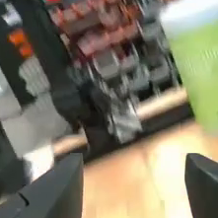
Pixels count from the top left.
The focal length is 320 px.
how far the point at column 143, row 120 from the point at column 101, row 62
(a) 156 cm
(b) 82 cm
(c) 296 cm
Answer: a
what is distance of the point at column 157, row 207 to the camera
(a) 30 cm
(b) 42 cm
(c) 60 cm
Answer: b
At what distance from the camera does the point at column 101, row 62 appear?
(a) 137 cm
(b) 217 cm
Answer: b
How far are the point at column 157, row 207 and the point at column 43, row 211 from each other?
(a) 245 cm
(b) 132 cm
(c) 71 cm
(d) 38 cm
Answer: d
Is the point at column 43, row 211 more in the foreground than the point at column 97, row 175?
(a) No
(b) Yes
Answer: b
